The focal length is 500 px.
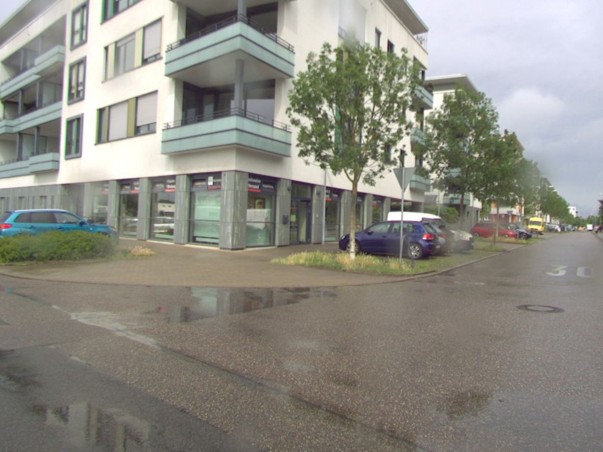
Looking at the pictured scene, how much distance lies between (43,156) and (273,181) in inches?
840

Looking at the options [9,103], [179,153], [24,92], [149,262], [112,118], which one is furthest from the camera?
[9,103]

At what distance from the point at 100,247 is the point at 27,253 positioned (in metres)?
2.03

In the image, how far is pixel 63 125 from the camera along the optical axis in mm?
33917

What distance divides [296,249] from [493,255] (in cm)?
1024

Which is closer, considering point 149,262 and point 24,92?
point 149,262

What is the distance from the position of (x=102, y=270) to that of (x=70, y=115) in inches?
890

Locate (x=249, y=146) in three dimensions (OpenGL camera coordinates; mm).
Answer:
(-2048, 3070, -19718)

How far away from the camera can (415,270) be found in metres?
14.7

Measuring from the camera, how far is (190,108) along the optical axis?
2855 centimetres

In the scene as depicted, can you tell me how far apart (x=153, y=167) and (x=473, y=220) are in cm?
4484

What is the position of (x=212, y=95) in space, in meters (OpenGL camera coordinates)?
(-4.39, 6.32, -24.69)

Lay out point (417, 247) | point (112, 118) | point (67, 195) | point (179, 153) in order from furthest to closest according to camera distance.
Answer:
point (67, 195) > point (112, 118) > point (179, 153) > point (417, 247)

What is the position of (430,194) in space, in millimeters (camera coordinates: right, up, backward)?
(14692, 3417, -55427)

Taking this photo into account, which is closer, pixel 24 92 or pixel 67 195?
pixel 67 195

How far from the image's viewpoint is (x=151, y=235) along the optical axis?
2530 centimetres

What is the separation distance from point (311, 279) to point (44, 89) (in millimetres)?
34719

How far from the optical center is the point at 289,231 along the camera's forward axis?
2333 centimetres

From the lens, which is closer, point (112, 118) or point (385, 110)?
point (385, 110)

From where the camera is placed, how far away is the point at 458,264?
18.7 meters

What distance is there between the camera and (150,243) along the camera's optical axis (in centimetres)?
2506

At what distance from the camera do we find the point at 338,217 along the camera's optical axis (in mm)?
28454

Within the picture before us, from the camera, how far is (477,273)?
15807mm
